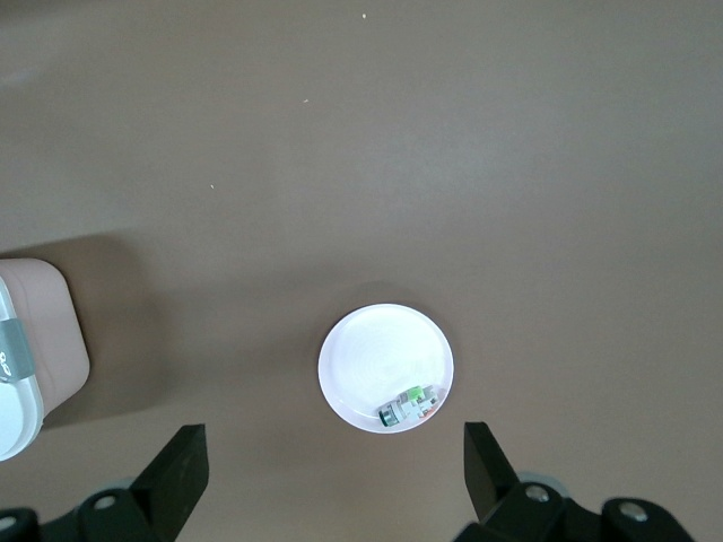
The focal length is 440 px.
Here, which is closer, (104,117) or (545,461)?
(104,117)

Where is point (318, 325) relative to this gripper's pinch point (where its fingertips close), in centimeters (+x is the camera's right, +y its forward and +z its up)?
(-5.3, 44.5, -1.4)

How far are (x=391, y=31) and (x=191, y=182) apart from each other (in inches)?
12.86

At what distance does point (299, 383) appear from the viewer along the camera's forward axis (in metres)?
0.62

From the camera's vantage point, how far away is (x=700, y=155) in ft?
1.88

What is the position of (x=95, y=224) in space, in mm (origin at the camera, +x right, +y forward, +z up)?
(-366, 591, 66)

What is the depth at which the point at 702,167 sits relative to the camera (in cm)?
57.4

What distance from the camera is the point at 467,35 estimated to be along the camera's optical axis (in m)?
0.56

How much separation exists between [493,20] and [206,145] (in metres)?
0.40

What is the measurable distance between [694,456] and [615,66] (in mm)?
562

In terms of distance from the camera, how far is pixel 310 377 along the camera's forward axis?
619 millimetres

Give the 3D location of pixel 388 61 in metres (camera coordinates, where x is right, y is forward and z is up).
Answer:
(0.031, 0.560, 0.272)

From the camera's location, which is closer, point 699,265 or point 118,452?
point 699,265

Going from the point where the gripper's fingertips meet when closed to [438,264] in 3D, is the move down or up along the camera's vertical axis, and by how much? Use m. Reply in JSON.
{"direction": "up", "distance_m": 0.071}

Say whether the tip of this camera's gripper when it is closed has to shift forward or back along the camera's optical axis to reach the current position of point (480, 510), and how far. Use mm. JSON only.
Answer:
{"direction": "back", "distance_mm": 38}

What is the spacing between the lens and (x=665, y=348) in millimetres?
609

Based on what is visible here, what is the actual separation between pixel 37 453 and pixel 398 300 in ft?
1.89

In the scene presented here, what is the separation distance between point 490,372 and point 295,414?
28.5 centimetres

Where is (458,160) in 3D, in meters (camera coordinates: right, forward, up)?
(0.124, 0.577, 0.148)

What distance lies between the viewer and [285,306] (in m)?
0.60

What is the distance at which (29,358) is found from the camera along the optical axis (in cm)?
46.8

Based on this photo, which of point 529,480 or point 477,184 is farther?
point 529,480

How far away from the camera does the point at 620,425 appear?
62.5 cm

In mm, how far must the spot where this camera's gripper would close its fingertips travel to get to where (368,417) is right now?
474

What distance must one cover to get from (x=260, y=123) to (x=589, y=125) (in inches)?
16.98
